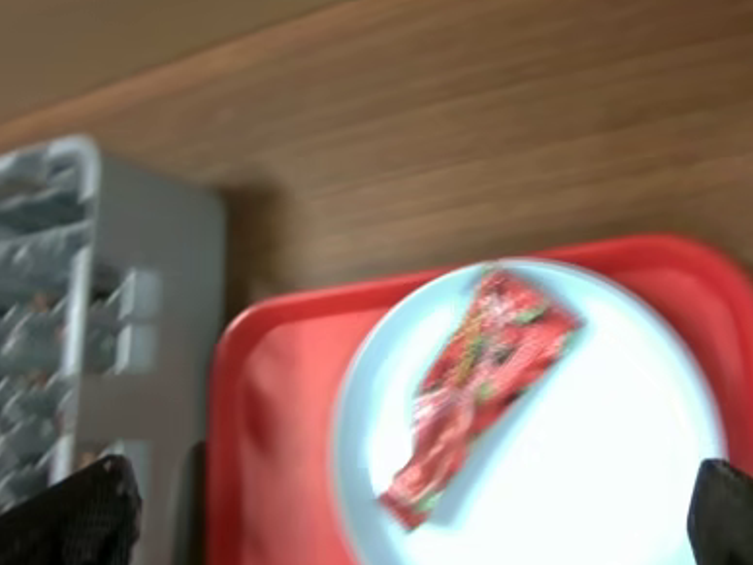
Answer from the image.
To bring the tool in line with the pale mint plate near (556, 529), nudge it right.
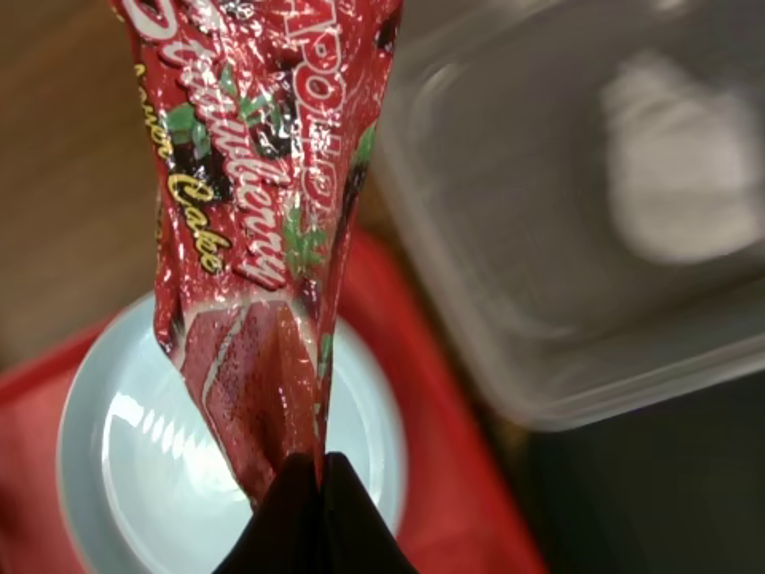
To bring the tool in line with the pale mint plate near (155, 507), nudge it left.
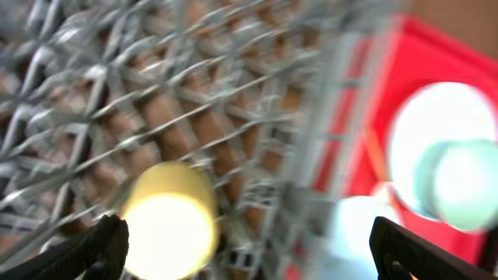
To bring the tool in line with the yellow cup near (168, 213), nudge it left.
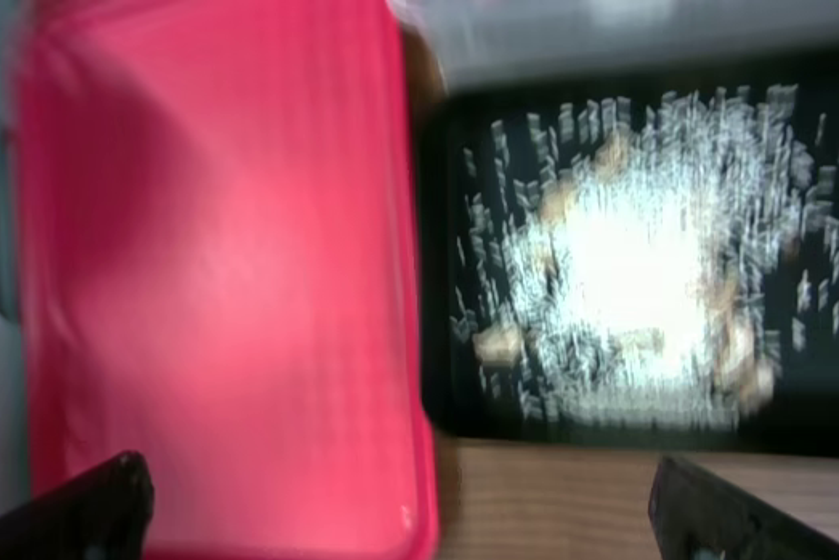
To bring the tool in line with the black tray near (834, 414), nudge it right.
